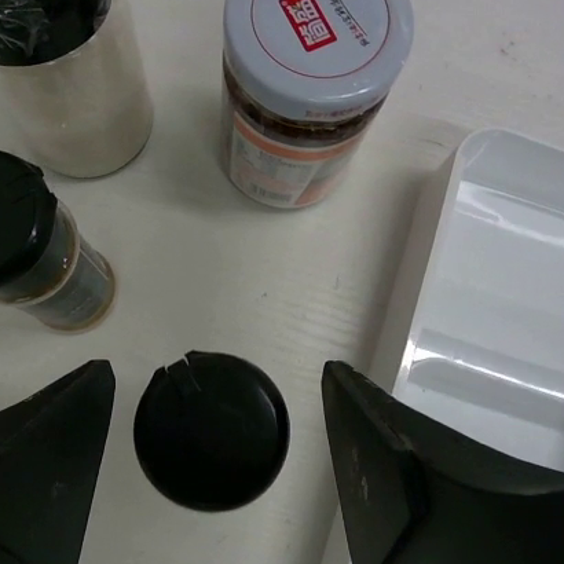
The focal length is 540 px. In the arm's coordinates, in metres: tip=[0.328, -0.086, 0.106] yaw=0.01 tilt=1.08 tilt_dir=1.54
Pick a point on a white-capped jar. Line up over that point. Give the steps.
White-capped jar: pixel (317, 46)
Spot straight below the gripper: (214, 374)
Gap right in the image: about 0.032 m
Gap up in the image: about 0.102 m
Image right, in the arm's axes = (cos(yaw), sin(yaw)) = (cos(0.01), sin(0.01)) = (1.000, 0.010)
Image up, in the arm's axes = (-sin(yaw), cos(yaw)) = (-0.010, 1.000)
Move = gap right * image right + gap up * image up = 0.032 * (1.000, 0.010) + 0.102 * (-0.010, 1.000) = (0.031, 0.102) m
Goal = tip + move = (0.328, -0.086) + (0.031, 0.102) = (0.359, 0.016) m
Length of the move = sqrt(0.031^2 + 0.102^2) = 0.107 m
Lined up before the move (within 0.02 m)? 0.107 >= 0.02, so no
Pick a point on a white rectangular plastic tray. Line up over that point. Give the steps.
White rectangular plastic tray: pixel (534, 328)
Spot straight below the gripper: (214, 374)
Gap right in the image: about 0.153 m
Gap up in the image: about 0.029 m
Image right, in the arm's axes = (cos(yaw), sin(yaw)) = (cos(0.01), sin(0.01)) = (1.000, 0.010)
Image up, in the arm's axes = (-sin(yaw), cos(yaw)) = (-0.010, 1.000)
Move = gap right * image right + gap up * image up = 0.153 * (1.000, 0.010) + 0.029 * (-0.010, 1.000) = (0.153, 0.031) m
Goal = tip + move = (0.328, -0.086) + (0.153, 0.031) = (0.481, -0.055) m
Length of the move = sqrt(0.153^2 + 0.031^2) = 0.156 m
Lined up before the move (within 0.02 m)? 0.156 >= 0.02, so no
